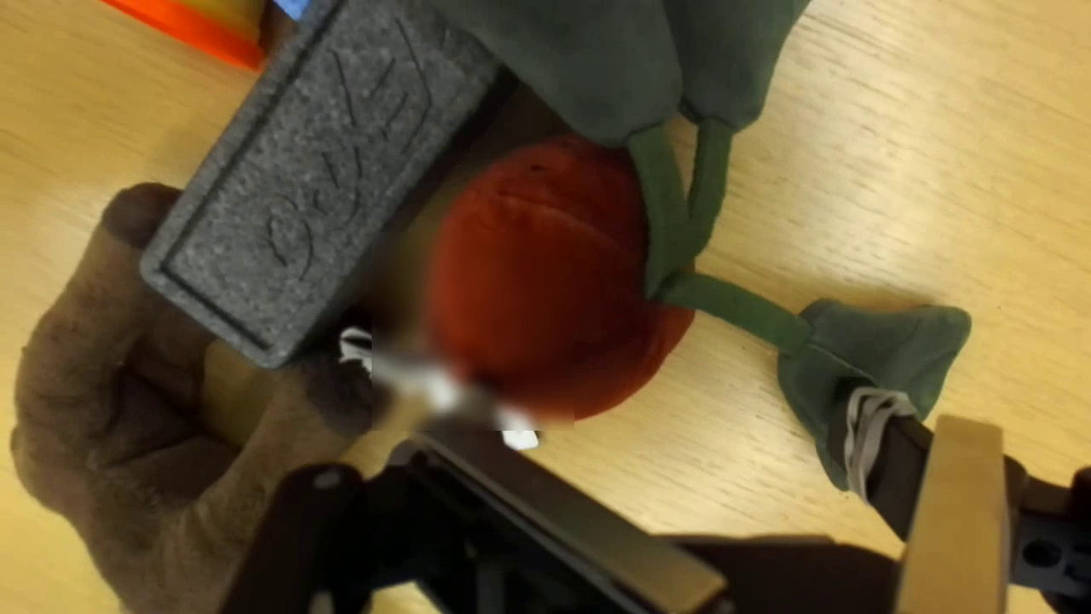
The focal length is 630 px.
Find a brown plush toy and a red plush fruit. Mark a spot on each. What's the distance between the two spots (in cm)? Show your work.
Brown plush toy: at (94, 425), depth: about 19.8 cm
Red plush fruit: at (546, 280), depth: about 14.2 cm
Difference in the image plane: about 15.0 cm
Depth difference = 19.8 - 14.2 = 5.6 cm
Distance = sqrt(difference in the image plane^2 + depth difference^2) = sqrt(15.0^2 + 5.6^2) = 16.0 cm
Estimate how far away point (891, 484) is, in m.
0.135
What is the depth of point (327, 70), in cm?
16.3
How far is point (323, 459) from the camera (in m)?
0.196
